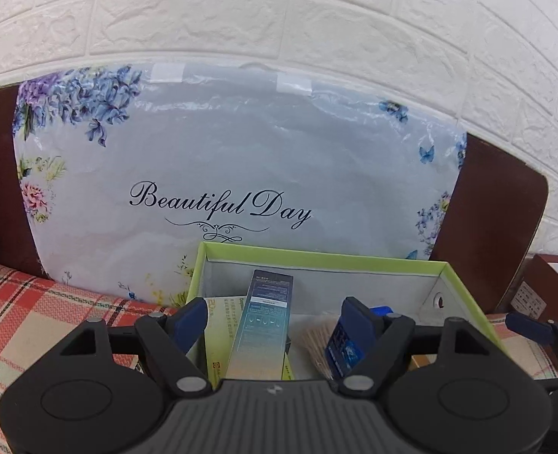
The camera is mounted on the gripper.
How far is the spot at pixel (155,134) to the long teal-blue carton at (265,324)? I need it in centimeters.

Best guess: 18.2 centimeters.

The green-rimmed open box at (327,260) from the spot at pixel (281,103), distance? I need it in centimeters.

About 15.0 centimeters apart.

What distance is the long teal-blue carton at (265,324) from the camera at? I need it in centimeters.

About 21.3 centimeters from the camera.

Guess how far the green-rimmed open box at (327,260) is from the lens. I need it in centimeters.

Around 27.1 centimeters.

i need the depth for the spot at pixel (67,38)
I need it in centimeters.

17.7 centimeters, roughly.

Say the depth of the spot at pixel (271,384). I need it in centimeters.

The depth is 6.1 centimeters.

